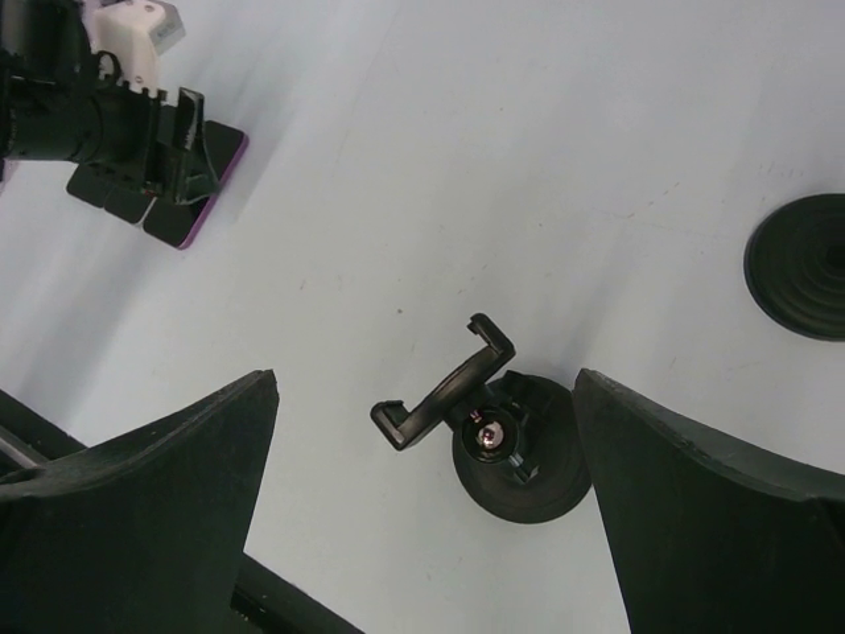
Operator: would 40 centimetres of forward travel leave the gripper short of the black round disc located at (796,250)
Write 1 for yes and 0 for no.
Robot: 0
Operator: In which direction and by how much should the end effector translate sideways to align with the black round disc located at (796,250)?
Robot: 27.1 centimetres right.
